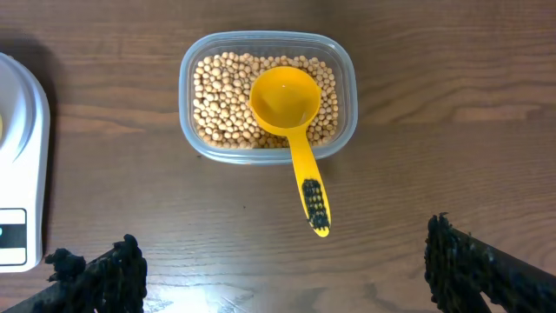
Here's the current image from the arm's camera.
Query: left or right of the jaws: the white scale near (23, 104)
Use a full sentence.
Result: The white scale near (23, 104) lies to the gripper's left.
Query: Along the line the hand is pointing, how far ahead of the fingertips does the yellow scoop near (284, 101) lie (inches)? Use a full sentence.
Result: In the pointing direction, the distance still to close between the jaws and the yellow scoop near (284, 101) is 8 inches.
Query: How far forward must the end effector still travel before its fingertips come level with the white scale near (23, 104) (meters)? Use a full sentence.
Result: In the gripper's forward direction, the gap from the tips to the white scale near (23, 104) measures 0.19 meters.
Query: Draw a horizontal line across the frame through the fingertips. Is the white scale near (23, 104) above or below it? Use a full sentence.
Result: In the frame, the white scale near (23, 104) is above the fingertips.
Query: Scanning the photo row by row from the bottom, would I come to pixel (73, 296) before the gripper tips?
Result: Yes.
